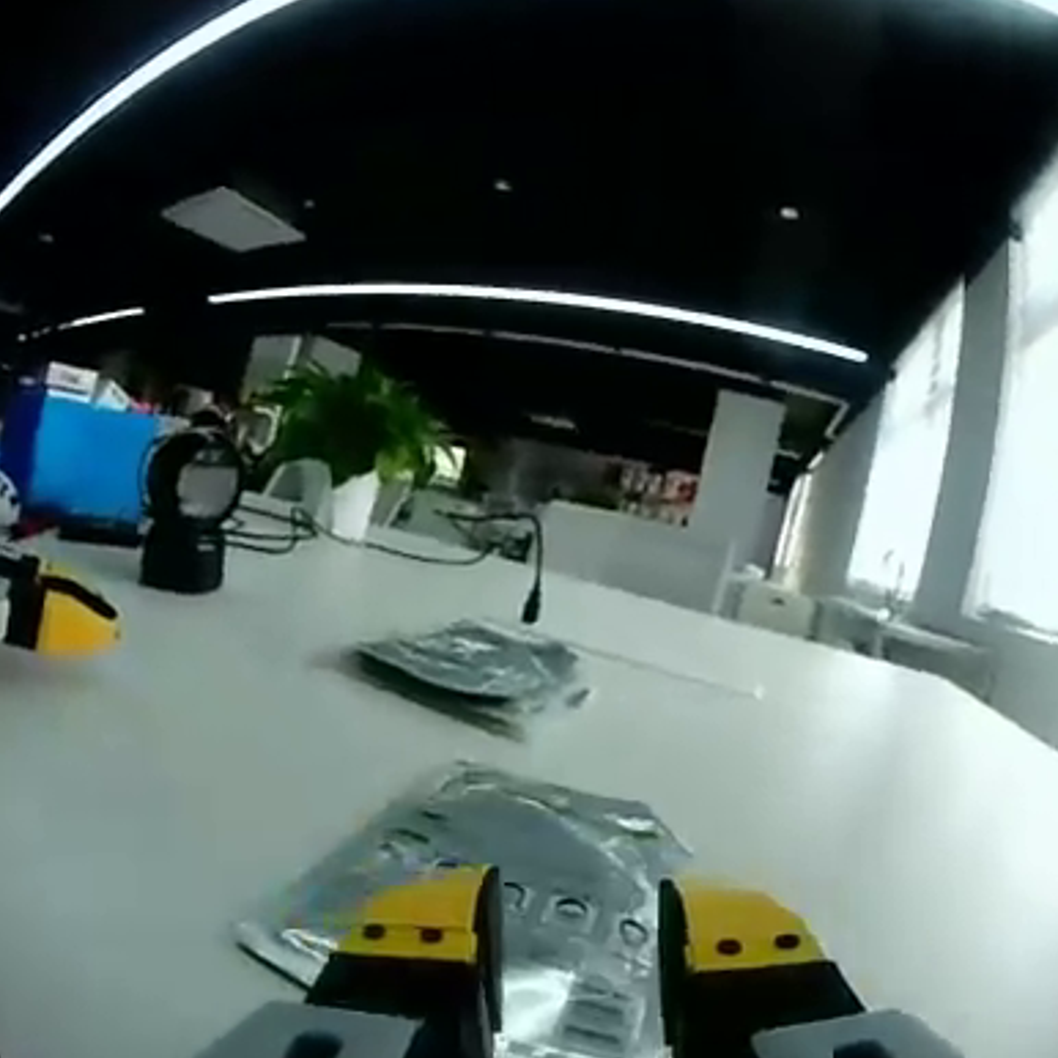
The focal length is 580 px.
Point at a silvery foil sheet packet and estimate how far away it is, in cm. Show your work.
Position in the image: (500, 675)
Edge pixels: (390, 639), (580, 702)
Span in pixels = sqrt((580 - 390)^2 + (702 - 639)^2) = 200 px
Actual span ≈ 13.8 cm
Distance from the camera = focal length * actual span / span in pixels = 580 * 13.8 / 200 = 40.0 cm
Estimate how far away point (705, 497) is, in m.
5.019
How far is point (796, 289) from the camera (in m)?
3.169
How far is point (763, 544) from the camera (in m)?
5.274
